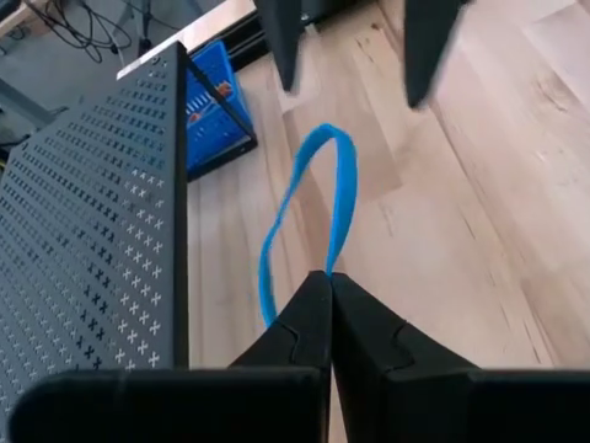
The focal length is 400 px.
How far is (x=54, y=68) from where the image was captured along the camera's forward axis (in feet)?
10.134

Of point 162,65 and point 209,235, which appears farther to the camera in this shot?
point 209,235

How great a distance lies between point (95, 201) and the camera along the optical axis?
0.284 meters

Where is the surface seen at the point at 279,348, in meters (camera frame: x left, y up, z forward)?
(0.003, -0.021, 0.065)

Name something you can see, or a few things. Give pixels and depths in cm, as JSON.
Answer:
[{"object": "black perforated stand", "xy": [81, 246], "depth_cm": 26.2}]

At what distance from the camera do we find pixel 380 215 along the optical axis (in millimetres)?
328

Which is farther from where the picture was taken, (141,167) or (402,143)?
(402,143)

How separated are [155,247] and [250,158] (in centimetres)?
22.4

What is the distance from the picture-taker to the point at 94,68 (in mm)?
2746

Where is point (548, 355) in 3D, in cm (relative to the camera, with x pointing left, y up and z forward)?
(-15.0, -7.9, 23.3)

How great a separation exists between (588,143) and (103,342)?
13.25 inches

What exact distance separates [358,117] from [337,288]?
1.049 ft

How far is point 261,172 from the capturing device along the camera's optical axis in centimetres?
41.7

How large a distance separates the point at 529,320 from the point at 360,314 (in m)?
0.217

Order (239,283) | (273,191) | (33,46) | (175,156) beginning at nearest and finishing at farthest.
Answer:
(175,156) → (239,283) → (273,191) → (33,46)

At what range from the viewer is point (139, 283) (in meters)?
0.221

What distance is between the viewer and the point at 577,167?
27.3 cm

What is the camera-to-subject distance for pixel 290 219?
1.214 feet
